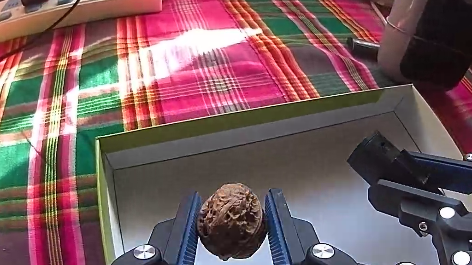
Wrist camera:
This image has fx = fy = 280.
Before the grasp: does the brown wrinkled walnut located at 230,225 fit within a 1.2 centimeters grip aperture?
no
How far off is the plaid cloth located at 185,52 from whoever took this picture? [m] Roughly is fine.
Looks like 0.25 meters.
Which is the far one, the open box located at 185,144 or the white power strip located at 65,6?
I think the white power strip.
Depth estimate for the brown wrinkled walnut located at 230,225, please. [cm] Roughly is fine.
Around 10 centimeters.
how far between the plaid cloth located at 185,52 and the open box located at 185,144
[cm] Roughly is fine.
They're about 11 centimeters apart.
